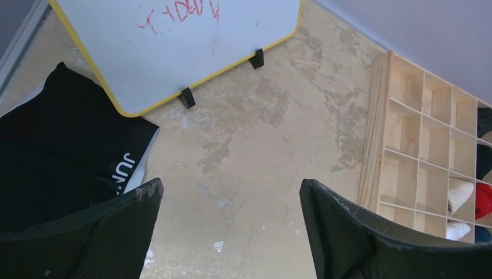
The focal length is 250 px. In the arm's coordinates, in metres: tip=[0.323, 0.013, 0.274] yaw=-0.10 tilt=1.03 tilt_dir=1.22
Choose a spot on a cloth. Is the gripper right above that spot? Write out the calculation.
Cloth: at (76, 147)
Where the gripper would land: (179, 181)
Offset right in the image ≈ -0.134 m
Offset up in the image ≈ 0.041 m
Image right, in the arm's axes = (cos(yaw), sin(yaw)) = (cos(-0.10), sin(-0.10)) = (0.995, -0.100)
Image up, in the arm's axes = (-sin(yaw), cos(yaw)) = (0.100, 0.995)
Move = offset right × image right + offset up × image up = -0.134 × (0.995, -0.100) + 0.041 × (0.100, 0.995) = (-0.129, 0.054) m
New position = tip + move = (0.323, 0.013) + (-0.129, 0.054) = (0.194, 0.067) m
Distance to move = √((-0.129)² + 0.054²) = 0.140 m
Lined up (within 0.02 m)? 0.140 ≥ 0.02, so no
